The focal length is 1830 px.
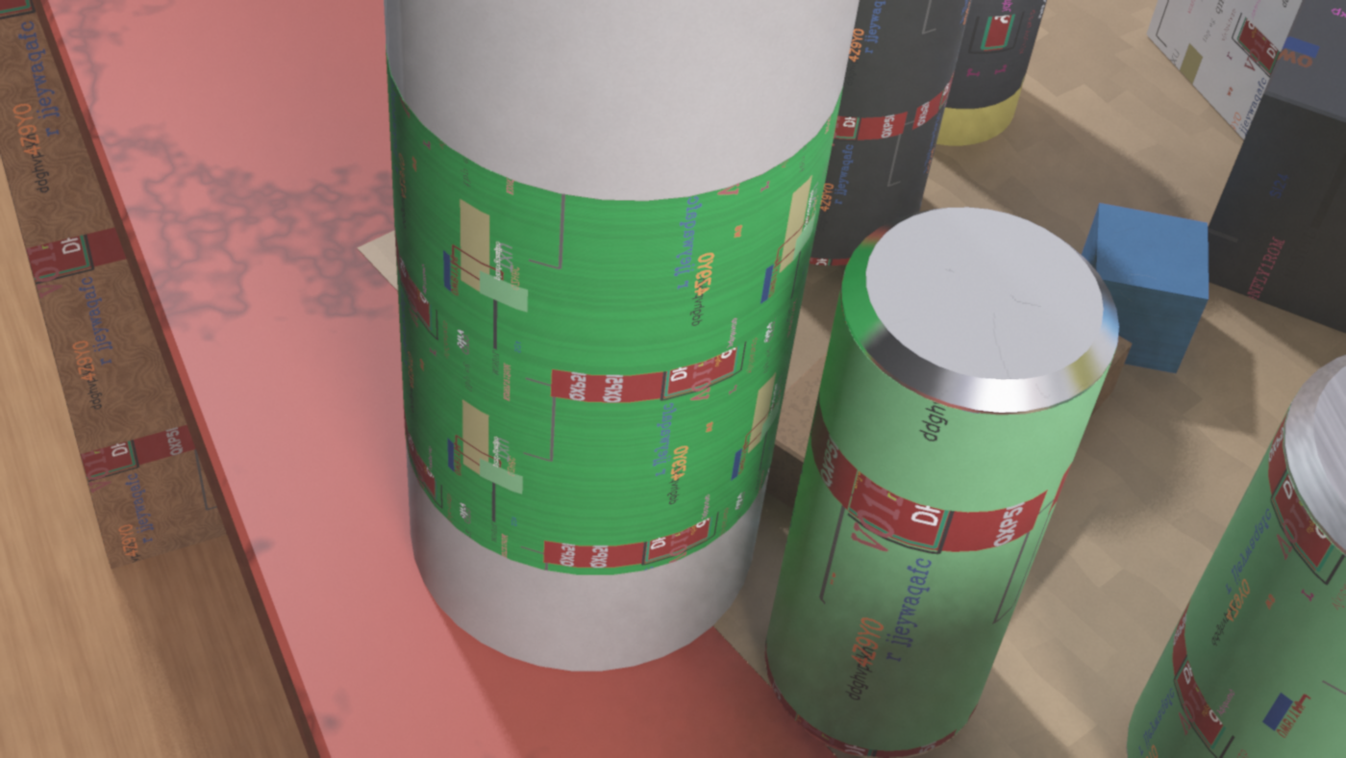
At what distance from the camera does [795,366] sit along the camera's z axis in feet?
1.668

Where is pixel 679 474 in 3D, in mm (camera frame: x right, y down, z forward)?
(1, 20, 388)

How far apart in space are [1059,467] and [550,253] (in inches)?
4.24

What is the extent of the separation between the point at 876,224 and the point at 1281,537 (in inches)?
7.71

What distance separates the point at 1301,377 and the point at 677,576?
0.691 feet

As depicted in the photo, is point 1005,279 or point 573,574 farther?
point 573,574

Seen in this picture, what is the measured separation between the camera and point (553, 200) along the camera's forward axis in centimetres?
32.4

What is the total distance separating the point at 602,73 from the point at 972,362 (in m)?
0.087

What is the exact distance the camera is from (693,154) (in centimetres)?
31.7

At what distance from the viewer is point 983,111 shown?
0.566 meters

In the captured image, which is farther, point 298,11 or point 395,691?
point 298,11

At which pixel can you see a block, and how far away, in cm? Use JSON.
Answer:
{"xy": [1152, 280], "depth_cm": 49.8}

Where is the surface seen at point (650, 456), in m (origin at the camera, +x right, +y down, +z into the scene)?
(-0.005, 0.016, 0.379)

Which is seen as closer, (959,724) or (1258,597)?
(1258,597)

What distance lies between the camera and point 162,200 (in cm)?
53.2

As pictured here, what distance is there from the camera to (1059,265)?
0.350 metres

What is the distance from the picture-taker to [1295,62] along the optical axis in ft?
1.643

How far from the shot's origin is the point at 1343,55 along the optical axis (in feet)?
1.655
